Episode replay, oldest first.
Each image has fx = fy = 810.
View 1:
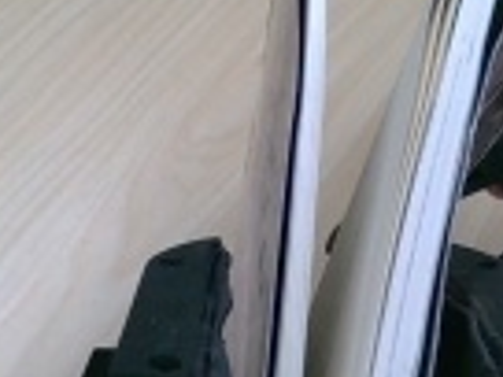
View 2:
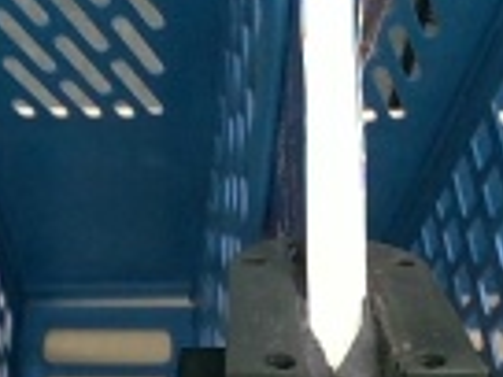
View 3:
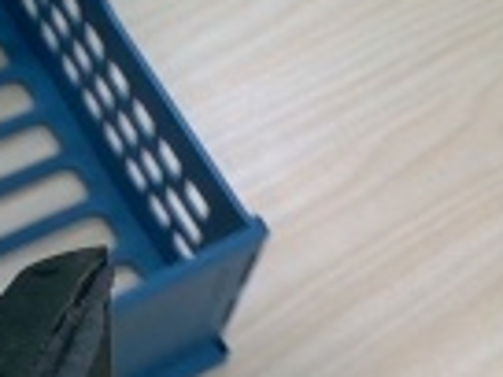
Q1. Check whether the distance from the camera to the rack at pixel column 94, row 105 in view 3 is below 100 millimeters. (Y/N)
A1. N.

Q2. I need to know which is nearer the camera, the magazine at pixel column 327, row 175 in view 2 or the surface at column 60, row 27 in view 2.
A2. magazine at pixel column 327, row 175 in view 2

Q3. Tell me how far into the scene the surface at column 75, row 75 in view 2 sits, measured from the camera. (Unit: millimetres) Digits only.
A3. 257

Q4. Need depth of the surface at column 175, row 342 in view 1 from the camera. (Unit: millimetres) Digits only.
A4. 81

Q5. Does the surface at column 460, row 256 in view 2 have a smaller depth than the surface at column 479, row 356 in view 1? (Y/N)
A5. N.

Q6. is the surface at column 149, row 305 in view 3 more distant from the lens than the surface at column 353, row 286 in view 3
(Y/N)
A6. N.

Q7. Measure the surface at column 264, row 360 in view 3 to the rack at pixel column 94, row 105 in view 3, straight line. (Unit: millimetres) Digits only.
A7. 119

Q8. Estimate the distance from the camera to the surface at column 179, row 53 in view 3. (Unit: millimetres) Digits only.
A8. 374

